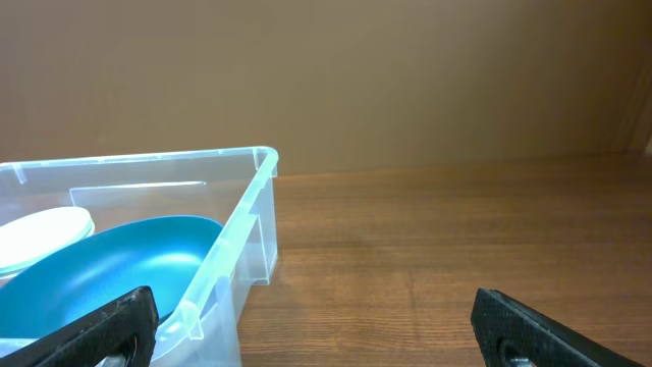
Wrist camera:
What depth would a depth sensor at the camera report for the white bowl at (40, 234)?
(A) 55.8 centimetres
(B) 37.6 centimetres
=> B
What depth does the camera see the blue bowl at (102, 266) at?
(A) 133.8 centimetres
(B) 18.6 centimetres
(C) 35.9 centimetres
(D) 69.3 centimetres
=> C
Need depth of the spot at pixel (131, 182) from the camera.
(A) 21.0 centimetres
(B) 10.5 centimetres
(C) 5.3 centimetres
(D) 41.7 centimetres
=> D
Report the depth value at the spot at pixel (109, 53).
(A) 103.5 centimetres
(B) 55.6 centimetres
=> B
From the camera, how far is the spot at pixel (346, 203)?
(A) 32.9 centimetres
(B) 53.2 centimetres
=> B
